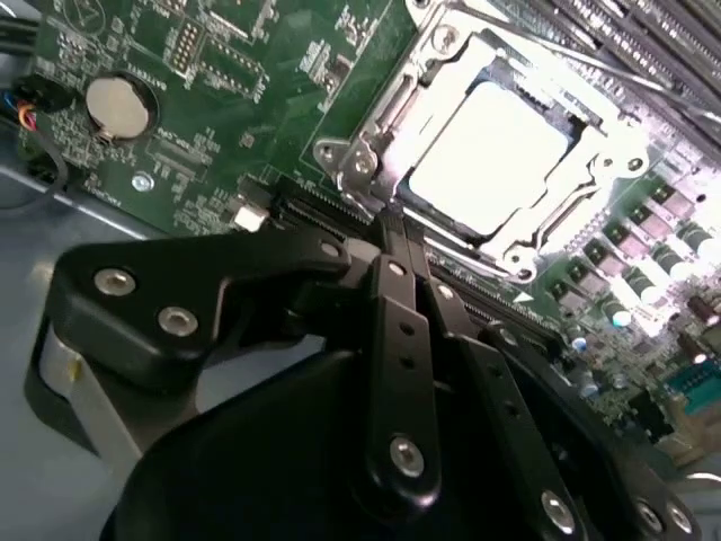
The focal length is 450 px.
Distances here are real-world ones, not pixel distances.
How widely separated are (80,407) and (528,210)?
146 mm

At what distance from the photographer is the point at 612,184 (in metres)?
0.162

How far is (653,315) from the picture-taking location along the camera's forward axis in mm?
194

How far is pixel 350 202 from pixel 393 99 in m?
0.039

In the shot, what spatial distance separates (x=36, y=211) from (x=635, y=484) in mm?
186

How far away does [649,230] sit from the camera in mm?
163

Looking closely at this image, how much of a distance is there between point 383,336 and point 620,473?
0.051 m

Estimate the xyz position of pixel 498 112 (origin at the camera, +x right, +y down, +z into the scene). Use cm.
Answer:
(4.4, -5.0, 14.1)

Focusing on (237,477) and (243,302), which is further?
(243,302)

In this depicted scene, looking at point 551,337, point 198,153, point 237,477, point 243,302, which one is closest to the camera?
point 237,477

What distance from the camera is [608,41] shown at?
13.5 cm

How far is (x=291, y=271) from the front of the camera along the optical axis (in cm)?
9.8

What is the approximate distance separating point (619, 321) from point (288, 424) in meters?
0.167

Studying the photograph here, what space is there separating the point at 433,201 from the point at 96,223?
0.406ft

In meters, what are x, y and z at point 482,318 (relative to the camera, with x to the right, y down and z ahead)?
(0.054, 0.022, 0.194)

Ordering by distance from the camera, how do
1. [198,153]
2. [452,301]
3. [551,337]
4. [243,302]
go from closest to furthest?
[243,302] < [452,301] < [198,153] < [551,337]

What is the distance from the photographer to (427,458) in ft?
0.210

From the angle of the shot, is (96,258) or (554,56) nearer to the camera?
(96,258)

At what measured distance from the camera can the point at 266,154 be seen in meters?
0.159

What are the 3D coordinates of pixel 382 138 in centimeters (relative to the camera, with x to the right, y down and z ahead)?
(0.8, -4.3, 14.8)

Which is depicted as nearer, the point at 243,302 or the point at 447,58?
the point at 243,302

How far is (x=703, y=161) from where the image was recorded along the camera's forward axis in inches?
6.14

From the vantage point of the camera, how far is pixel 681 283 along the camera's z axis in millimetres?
184
